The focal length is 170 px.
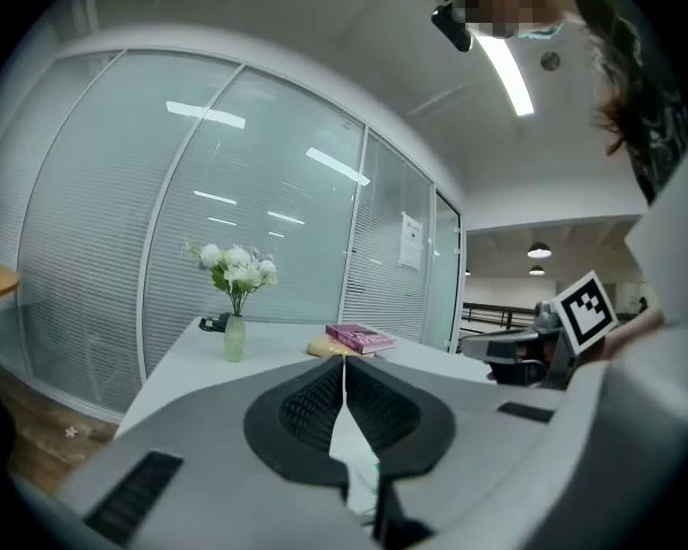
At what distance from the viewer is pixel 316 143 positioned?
1.00 m

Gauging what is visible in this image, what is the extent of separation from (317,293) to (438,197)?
6.810 ft

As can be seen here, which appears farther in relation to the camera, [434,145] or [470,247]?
[470,247]

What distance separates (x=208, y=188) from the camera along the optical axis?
26.87 inches

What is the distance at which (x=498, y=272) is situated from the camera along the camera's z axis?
12.109 feet

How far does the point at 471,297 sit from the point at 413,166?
14.288 feet

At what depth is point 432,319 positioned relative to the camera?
1.91 m

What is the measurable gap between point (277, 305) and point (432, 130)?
3028 mm

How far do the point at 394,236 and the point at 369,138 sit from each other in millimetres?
915

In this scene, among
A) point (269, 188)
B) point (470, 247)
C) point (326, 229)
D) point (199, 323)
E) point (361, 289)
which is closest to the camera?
point (199, 323)

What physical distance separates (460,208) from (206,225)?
3.13m

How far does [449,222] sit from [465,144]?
1.51 m

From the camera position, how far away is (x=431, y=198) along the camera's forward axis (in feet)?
6.03

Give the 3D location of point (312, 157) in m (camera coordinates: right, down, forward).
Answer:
(-0.206, -0.773, 0.990)

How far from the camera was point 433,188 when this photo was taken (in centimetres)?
184.7

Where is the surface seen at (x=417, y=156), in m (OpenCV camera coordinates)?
(0.878, -1.411, 1.715)

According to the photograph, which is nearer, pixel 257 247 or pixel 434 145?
pixel 257 247

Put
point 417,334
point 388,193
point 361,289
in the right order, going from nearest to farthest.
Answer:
point 361,289
point 388,193
point 417,334

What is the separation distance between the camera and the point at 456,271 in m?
2.33

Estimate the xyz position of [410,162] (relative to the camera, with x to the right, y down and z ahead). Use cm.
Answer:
(72.9, -121.8, 161.0)

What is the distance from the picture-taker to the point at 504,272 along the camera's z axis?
140.83 inches

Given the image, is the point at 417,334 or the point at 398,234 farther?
the point at 417,334

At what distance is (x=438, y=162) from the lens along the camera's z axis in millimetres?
2014
